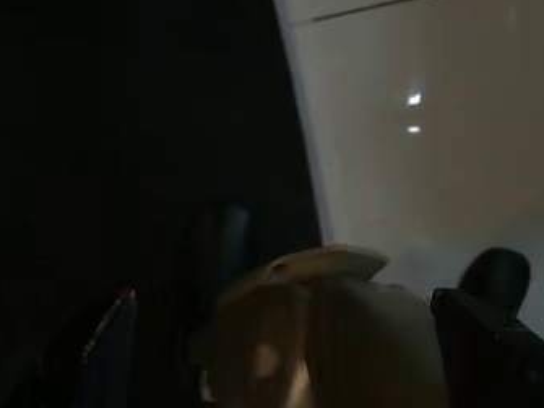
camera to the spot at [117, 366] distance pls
95 millimetres

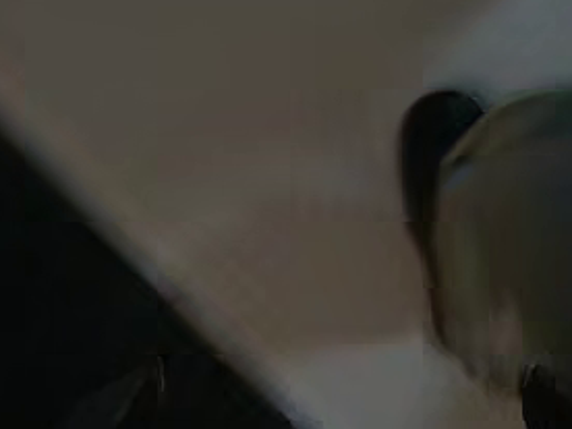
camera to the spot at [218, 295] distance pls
625 millimetres

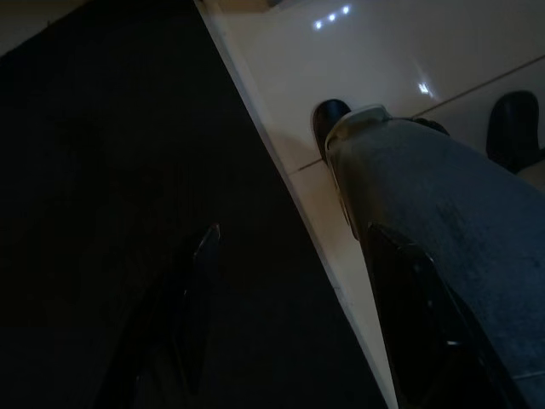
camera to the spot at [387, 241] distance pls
96 millimetres

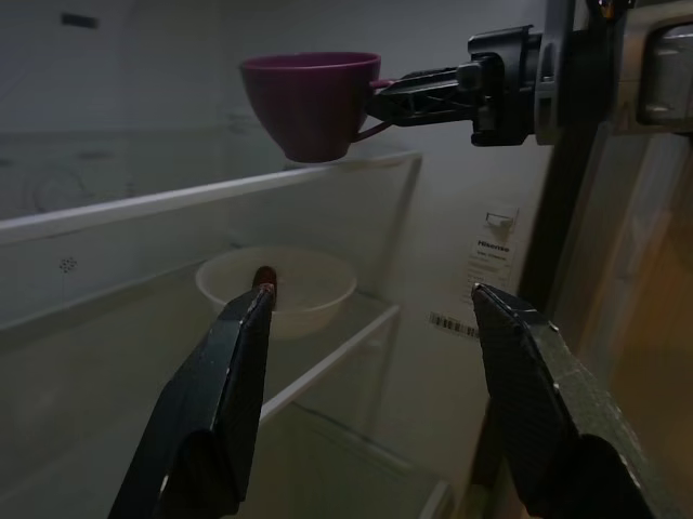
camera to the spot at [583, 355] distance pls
394 millimetres

